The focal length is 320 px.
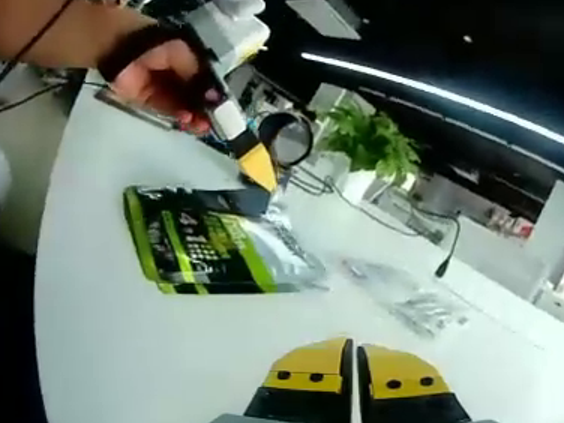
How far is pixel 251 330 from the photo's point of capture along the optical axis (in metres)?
0.175

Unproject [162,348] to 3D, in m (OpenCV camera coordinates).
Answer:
(-0.059, 0.062, 0.131)

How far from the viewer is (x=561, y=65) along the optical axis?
1839 millimetres

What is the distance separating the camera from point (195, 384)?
0.394ft

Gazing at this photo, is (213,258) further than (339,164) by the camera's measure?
No

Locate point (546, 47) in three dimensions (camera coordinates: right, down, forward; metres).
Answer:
(2.285, -1.500, 1.820)

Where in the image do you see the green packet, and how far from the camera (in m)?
[218, 243], 0.233 m

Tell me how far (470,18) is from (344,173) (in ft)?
8.567

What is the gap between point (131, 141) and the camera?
1.259ft

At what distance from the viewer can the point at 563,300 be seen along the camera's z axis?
195.5cm

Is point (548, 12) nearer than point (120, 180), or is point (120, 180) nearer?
point (120, 180)

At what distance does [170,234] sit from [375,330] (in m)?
0.172

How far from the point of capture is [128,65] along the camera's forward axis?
245 mm

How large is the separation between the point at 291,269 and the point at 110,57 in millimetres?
255

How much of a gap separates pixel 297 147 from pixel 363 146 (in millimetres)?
522

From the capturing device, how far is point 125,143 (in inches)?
14.30

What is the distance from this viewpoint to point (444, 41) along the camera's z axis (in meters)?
2.875

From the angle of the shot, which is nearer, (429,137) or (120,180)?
(120,180)
